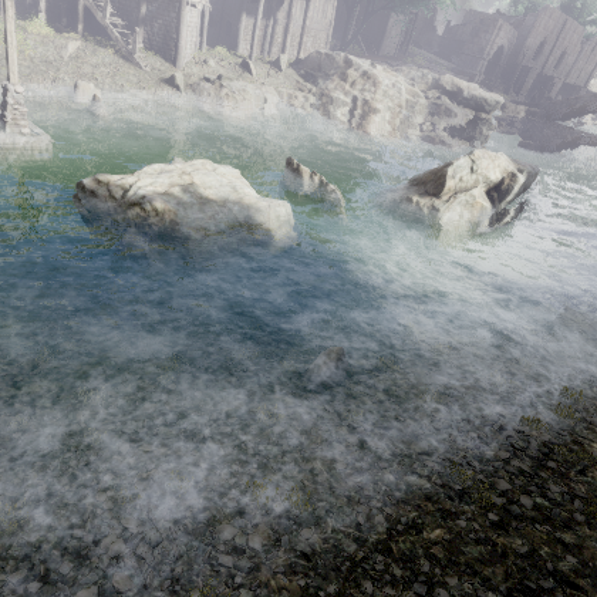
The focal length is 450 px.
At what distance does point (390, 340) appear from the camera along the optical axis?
11.2m

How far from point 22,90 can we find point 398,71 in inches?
1396

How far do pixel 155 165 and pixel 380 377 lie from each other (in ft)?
32.0

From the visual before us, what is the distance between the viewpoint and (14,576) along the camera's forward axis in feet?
14.9

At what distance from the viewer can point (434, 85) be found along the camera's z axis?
43.5 m

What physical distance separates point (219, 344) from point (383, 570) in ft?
18.5

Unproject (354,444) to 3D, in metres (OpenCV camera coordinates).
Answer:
(0.89, 2.40, 7.43)

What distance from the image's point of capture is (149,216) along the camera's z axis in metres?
12.4

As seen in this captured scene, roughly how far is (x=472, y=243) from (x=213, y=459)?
1663 cm

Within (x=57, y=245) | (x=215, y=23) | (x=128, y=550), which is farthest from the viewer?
(x=215, y=23)

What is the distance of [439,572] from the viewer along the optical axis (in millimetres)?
5455

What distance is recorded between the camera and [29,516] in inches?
208

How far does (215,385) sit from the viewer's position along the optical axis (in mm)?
8374

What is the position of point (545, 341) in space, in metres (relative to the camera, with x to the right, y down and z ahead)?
(6.38, 1.18, 12.57)

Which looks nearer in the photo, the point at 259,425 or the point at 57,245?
the point at 259,425

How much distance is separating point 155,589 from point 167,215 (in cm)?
968

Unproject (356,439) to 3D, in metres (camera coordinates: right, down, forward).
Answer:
(0.92, 2.35, 7.52)

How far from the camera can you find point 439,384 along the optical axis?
951cm

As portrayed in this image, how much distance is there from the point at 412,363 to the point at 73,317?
7522 mm

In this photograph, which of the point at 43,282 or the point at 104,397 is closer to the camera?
the point at 104,397

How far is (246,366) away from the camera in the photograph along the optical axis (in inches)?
361

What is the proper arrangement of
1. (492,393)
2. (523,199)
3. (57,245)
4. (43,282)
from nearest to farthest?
1. (492,393)
2. (43,282)
3. (57,245)
4. (523,199)

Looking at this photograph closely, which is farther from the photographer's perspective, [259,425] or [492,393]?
[492,393]
